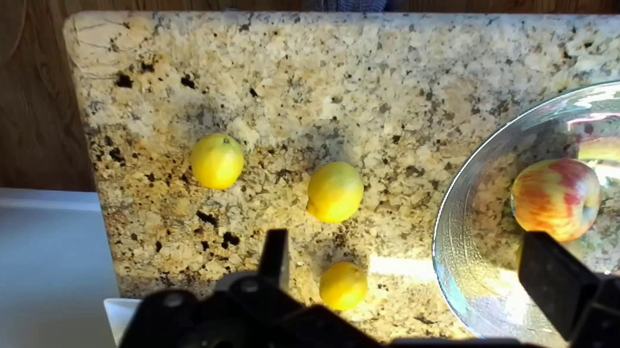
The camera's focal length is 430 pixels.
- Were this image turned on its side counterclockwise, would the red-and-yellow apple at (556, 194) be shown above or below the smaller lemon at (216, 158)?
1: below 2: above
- 2
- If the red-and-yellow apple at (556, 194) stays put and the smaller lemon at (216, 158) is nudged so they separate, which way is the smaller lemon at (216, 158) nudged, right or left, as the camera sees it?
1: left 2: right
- 1
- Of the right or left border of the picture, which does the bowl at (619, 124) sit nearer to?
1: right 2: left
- 1
